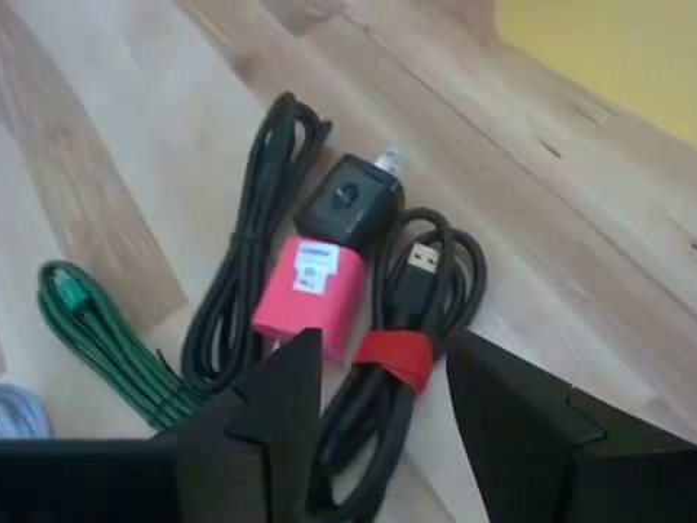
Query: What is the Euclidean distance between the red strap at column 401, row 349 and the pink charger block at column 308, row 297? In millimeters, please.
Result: Roughly 39 millimeters.
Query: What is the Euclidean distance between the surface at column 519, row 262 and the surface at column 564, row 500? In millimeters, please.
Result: Roughly 153 millimeters.
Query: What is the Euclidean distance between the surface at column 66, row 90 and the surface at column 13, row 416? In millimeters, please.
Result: Roughly 209 millimeters.
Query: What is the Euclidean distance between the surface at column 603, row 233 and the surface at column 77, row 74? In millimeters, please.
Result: Roughly 326 millimeters.
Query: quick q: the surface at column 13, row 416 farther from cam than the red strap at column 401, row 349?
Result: Yes.
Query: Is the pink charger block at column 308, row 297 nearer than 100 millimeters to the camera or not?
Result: No.
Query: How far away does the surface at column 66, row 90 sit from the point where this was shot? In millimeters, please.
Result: Roughly 301 millimeters.
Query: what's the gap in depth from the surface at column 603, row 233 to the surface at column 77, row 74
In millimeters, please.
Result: Roughly 103 millimeters.
